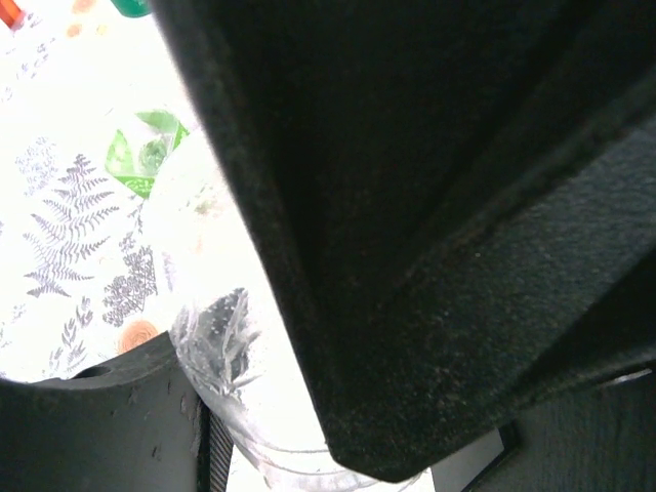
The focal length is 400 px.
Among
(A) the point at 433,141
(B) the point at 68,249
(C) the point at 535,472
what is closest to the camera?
(A) the point at 433,141

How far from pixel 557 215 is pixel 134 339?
38.6 centimetres

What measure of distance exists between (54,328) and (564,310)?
1.439 ft

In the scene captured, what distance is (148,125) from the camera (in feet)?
0.971

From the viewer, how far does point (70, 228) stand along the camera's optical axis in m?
0.403

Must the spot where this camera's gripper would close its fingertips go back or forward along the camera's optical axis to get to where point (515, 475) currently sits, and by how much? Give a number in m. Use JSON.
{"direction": "back", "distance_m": 0.085}

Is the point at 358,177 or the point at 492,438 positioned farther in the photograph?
the point at 492,438

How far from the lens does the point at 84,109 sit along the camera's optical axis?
0.445 meters

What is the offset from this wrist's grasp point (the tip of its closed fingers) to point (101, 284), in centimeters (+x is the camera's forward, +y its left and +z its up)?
(23.1, 21.3, -1.7)

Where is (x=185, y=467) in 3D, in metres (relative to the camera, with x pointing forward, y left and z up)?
(0.086, 0.030, -0.048)

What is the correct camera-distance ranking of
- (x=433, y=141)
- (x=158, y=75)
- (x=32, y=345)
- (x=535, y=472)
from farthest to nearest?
(x=158, y=75)
(x=32, y=345)
(x=535, y=472)
(x=433, y=141)

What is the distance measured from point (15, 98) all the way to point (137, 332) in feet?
1.079

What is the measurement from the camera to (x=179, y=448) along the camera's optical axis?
83 mm

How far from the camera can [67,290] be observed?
38.3cm

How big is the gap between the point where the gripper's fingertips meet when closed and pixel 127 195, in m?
0.334

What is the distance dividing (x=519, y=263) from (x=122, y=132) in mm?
308

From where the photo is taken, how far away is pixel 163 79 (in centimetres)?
44.3

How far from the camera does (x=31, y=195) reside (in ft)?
1.380

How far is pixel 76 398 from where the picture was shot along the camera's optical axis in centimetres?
5.1

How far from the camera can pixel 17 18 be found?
50.3cm

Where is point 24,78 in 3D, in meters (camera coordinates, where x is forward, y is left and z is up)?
(0.470, 0.355, 0.199)

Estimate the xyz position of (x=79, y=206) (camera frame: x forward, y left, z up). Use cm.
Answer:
(40.9, 25.1, 4.1)

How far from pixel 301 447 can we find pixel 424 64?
0.236 ft

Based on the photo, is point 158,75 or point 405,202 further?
point 158,75

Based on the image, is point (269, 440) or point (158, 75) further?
point (158, 75)

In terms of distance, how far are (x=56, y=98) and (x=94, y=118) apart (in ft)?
0.199

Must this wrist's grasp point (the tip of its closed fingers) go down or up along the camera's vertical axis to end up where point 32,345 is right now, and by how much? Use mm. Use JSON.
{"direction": "down", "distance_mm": 74}
